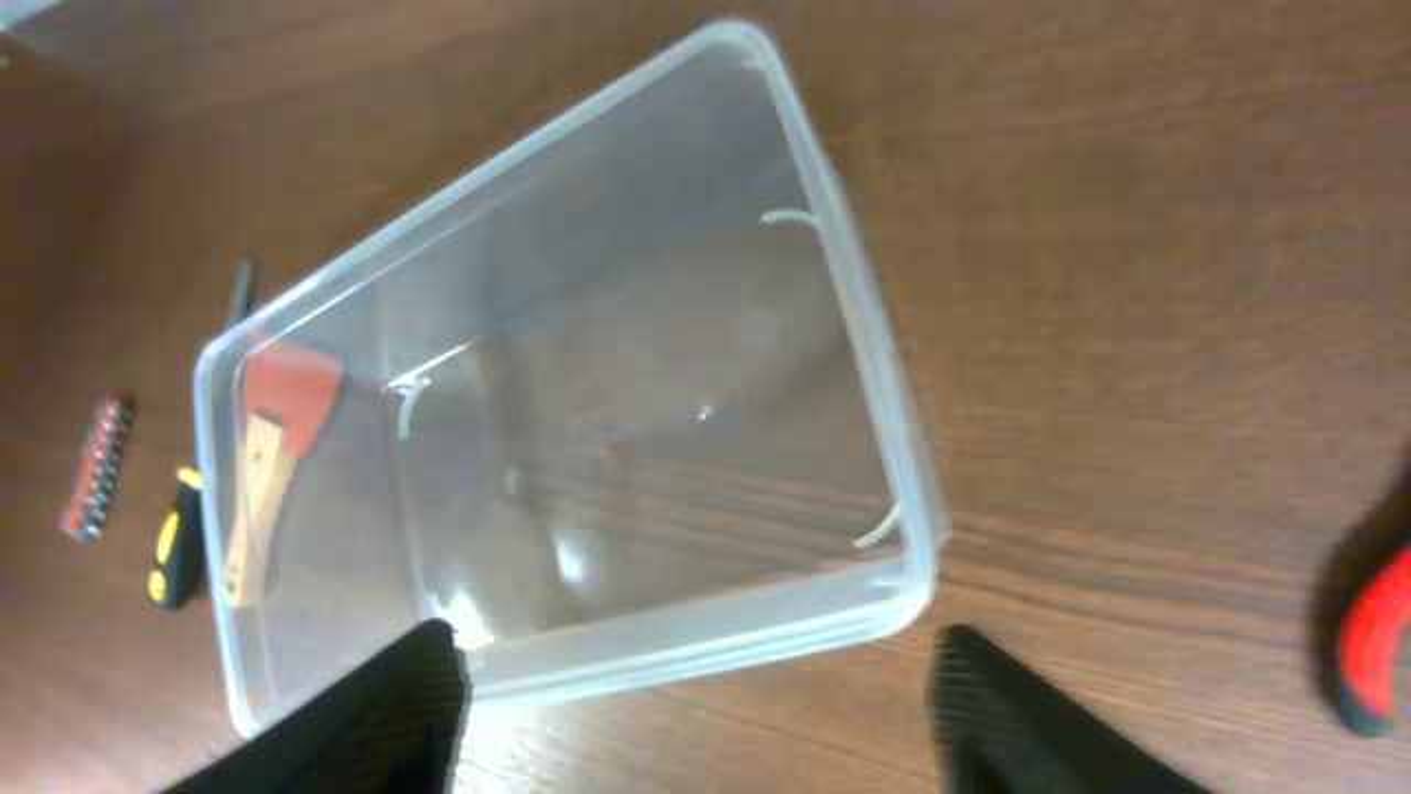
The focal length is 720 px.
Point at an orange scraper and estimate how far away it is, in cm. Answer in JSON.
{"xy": [292, 382], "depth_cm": 46.0}
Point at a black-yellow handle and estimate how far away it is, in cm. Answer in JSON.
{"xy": [173, 574], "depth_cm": 49.5}
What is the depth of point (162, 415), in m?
0.554
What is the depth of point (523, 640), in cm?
36.6
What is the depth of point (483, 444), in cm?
39.0
